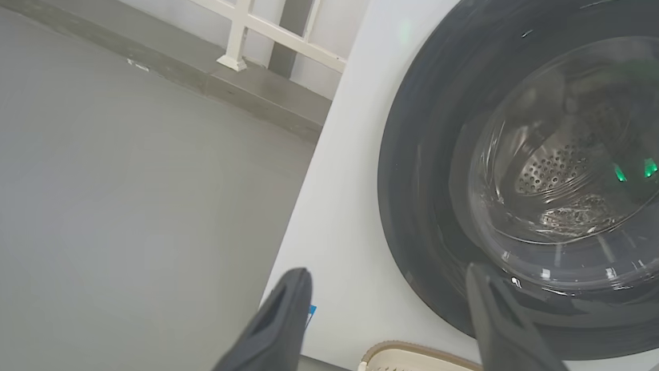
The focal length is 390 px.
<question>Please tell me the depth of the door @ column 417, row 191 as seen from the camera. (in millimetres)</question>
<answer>Estimated at 407 mm.</answer>
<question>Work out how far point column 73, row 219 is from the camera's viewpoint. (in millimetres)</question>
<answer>Roughly 690 mm from the viewpoint.</answer>
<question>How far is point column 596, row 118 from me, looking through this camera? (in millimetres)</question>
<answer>Point column 596, row 118 sits about 400 mm away.</answer>
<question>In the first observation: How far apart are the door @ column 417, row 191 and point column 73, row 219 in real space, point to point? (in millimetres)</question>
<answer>Just about 566 mm.</answer>
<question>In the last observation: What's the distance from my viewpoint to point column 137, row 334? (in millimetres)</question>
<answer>The camera is 564 mm from point column 137, row 334.</answer>
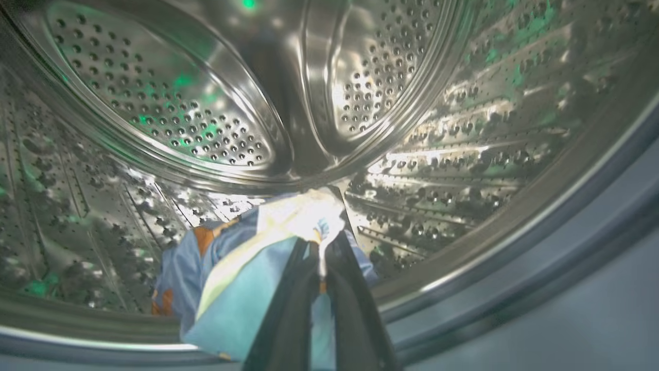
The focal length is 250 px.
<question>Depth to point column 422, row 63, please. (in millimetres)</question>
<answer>It's roughly 313 mm from the lens.</answer>
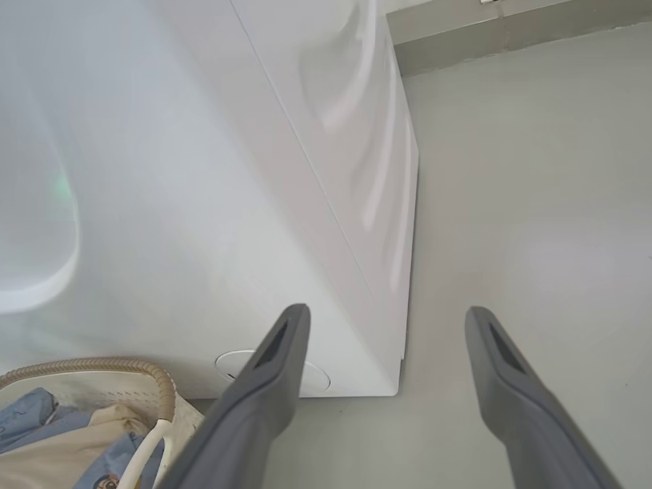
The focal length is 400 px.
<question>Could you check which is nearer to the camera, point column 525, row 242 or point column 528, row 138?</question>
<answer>Point column 525, row 242, by the look of it.</answer>
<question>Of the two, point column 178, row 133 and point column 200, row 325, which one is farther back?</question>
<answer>Probably point column 200, row 325.</answer>
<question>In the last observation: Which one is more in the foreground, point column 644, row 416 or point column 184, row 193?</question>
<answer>Point column 184, row 193, I think.</answer>
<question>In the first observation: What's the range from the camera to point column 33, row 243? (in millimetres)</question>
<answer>626 mm or so.</answer>
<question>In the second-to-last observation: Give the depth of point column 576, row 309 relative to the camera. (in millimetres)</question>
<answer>Roughly 93 mm.</answer>
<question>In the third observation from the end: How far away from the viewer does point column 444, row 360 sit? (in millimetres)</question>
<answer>Maybe 545 mm.</answer>
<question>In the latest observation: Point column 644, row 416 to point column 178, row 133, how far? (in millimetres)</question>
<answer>Looks like 388 mm.</answer>
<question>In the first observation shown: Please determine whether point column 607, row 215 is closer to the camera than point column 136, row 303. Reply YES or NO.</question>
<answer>YES</answer>
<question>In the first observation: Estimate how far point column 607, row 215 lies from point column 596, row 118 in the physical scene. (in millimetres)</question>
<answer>~136 mm</answer>
